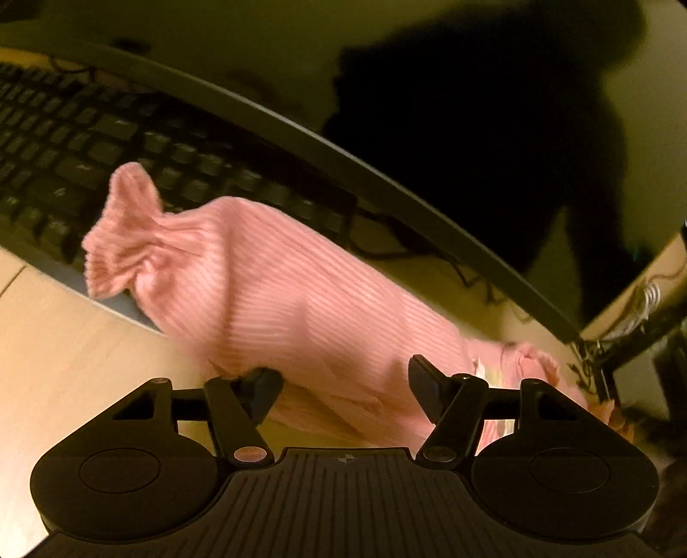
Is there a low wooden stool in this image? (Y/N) N
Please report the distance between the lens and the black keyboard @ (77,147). From the viewpoint of this photo, the black keyboard @ (77,147) is 15.7 cm away.
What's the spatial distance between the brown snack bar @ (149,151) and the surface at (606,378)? I don't see the brown snack bar anywhere in the frame.
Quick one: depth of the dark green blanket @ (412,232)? This photo doesn't show any dark green blanket.
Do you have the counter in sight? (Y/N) Y
